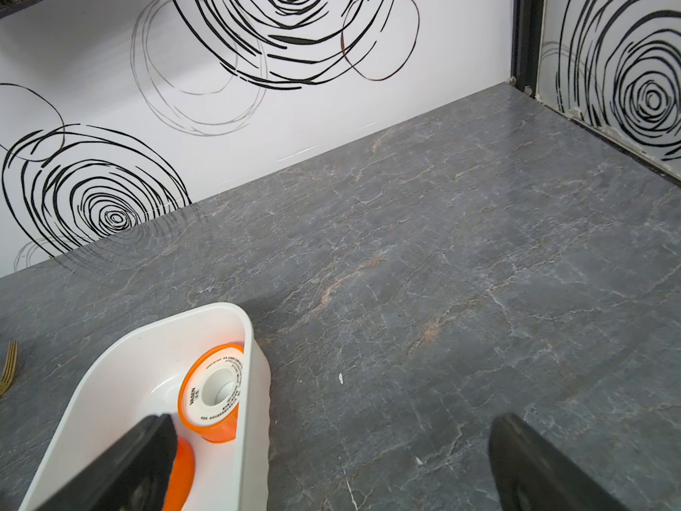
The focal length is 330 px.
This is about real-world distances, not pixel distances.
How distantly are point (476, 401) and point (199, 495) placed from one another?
21.7 centimetres

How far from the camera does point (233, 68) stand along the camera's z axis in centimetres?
49.9

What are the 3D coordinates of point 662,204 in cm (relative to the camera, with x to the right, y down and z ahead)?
(28.6, -4.3, 30.2)

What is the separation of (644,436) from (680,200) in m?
0.209

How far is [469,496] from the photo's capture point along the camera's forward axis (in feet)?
0.694

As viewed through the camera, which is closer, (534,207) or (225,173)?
(534,207)

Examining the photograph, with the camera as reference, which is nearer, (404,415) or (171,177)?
(404,415)

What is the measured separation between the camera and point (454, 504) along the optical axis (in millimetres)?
211

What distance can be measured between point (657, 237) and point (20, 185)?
875 mm

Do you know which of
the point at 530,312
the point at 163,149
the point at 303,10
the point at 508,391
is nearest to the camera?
the point at 508,391

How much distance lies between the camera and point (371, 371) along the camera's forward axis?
0.282 metres

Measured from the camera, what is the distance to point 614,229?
301 mm

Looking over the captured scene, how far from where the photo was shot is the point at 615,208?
12.41 inches

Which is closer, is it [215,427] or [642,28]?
[215,427]

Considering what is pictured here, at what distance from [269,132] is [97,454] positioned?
0.459 m

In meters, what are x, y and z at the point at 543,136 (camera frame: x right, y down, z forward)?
(0.250, -0.138, 0.413)

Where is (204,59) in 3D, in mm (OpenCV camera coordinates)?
(-208, -279, 487)

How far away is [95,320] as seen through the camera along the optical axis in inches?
17.64

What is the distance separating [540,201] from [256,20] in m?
0.441

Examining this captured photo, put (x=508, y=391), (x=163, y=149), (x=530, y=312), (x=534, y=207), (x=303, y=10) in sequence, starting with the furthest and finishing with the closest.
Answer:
(x=163, y=149)
(x=303, y=10)
(x=534, y=207)
(x=530, y=312)
(x=508, y=391)

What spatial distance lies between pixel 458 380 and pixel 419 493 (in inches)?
3.01

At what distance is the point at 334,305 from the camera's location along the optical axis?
339 millimetres

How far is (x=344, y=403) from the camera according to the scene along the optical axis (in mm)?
271
